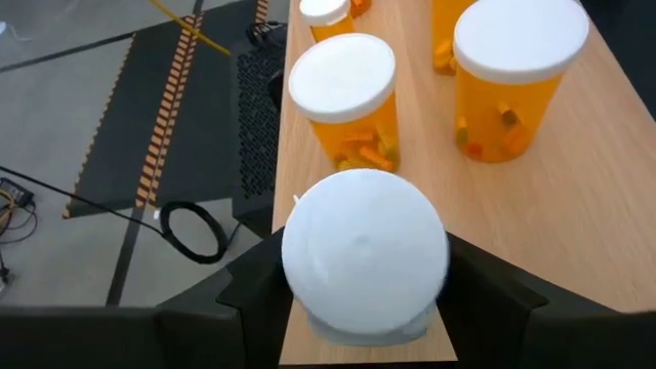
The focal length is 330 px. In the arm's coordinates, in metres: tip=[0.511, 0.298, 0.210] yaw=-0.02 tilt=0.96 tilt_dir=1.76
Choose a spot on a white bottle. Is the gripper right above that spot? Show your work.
White bottle: pixel (364, 253)
Going straight down, the gripper lands at: (361, 246)
Gap right in the picture: about 0.006 m
Gap up in the picture: about -0.017 m
Picture right, in the arm's axes = (cos(yaw), sin(yaw)) = (cos(-0.02), sin(-0.02)) = (1.000, -0.020)
Picture up, in the arm's axes = (-sin(yaw), cos(yaw)) = (0.020, 1.000)
Move = gap right * picture right + gap up * picture up = 0.006 * (1.000, -0.020) + (-0.017) * (0.020, 1.000) = (0.006, -0.017) m
New position = tip + move = (0.511, 0.298) + (0.006, -0.017) = (0.517, 0.281) m
Distance to move = sqrt(0.006^2 + (-0.017)^2) = 0.018 m
Lined up (within 0.02 m)? 0.018 < 0.02, so yes
